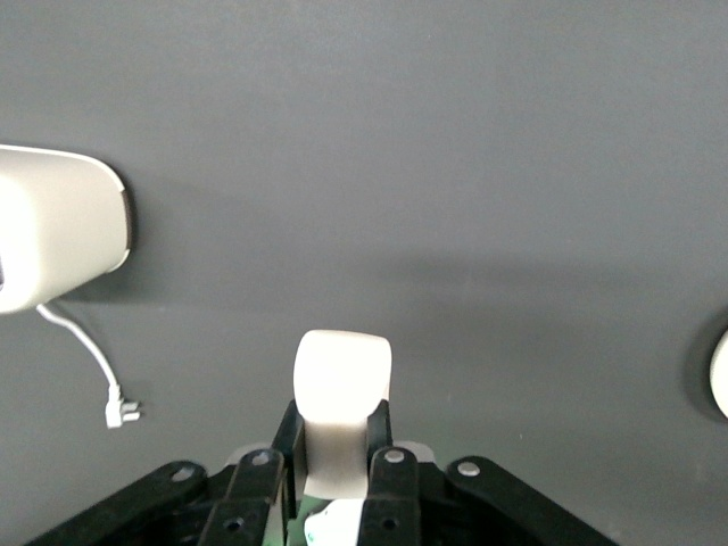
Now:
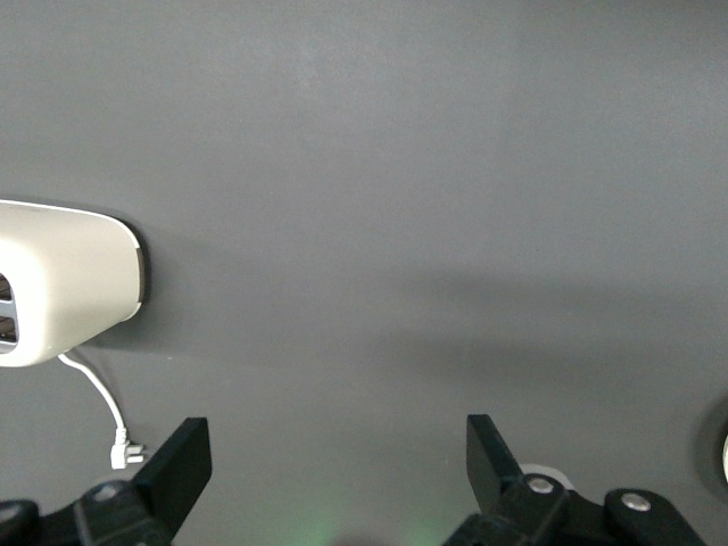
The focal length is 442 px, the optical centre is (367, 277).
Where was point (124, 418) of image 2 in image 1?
[117, 374]
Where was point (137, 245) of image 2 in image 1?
[121, 187]
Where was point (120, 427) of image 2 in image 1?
[112, 384]
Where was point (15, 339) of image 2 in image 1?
[1, 282]
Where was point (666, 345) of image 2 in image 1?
[661, 271]
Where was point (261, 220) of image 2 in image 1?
[253, 157]
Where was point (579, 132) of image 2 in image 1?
[581, 53]
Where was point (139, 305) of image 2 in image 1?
[127, 252]
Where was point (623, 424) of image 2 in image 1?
[619, 352]
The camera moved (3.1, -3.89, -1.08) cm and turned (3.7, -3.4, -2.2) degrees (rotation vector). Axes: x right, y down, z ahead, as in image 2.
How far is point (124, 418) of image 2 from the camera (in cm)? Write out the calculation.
Match in image 1: (117, 374)
Lens distortion: small
Without the rotation = (117, 374) rotated by (-3.7, 3.4, 2.2) degrees = (143, 392)
Shift in y = 392 − 418 = -26 px
Pixels from centre = 392 − 277 = 115 px
Depth = (focal length × move down − pixels from centre × move ahead) / shift = (442 × (-3.89) − 115 × (-1.08)) / (-26) = (-1719.38 − (-124.2)) / (-26) = -1595.18 / (-26) = 61.4 cm
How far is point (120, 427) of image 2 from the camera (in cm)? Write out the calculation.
Match in image 1: (112, 384)
Lens distortion: small
Without the rotation = (112, 384) rotated by (-3.7, 3.4, 2.2) degrees = (138, 401)
Shift in y = 401 − 427 = -26 px
Pixels from centre = 401 − 277 = 124 px
Depth = (focal length × move down − pixels from centre × move ahead) / shift = (442 × (-3.89) − 124 × (-1.08)) / (-26) = (-1719.38 − (-133.92)) / (-26) = -1585.46 / (-26) = 61.0 cm
